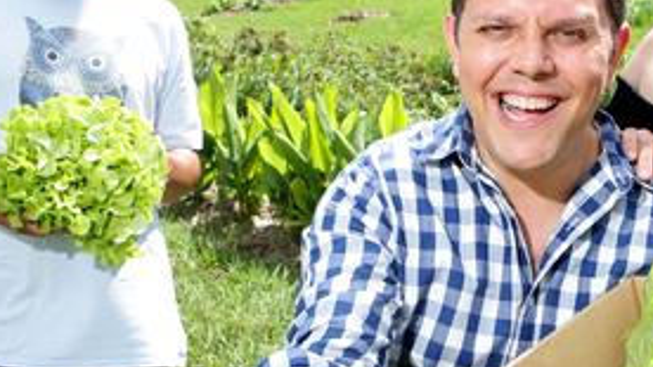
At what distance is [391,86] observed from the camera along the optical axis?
733 centimetres

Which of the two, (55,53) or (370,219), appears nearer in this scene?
(370,219)

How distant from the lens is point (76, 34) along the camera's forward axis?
2690mm

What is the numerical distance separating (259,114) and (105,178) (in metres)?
3.19

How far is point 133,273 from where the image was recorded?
2.69 meters

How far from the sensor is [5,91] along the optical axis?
265 cm

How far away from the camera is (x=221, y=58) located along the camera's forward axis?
8703 mm

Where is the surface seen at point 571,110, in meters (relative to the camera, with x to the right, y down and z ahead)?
(0.38, -0.11, 1.64)

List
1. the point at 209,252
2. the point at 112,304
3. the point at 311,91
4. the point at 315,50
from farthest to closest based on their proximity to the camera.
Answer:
1. the point at 315,50
2. the point at 311,91
3. the point at 209,252
4. the point at 112,304

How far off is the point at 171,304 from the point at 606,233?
1.38 m

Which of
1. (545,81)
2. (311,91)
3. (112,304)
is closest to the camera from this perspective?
(545,81)

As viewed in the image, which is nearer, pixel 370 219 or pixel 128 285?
pixel 370 219

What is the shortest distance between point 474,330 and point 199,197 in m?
4.80

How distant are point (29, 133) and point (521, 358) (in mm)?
1423

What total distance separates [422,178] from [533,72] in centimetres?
28

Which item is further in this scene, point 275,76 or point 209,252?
point 275,76

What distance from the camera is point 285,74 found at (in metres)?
7.90

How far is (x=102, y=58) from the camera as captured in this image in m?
2.72

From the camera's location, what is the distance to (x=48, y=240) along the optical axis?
8.67 ft

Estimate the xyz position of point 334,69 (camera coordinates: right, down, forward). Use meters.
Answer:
(0.07, -0.86, 8.05)

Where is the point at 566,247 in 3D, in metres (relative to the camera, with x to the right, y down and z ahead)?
(0.39, 0.10, 1.71)

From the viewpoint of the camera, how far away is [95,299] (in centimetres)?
263

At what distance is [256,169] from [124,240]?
317 cm
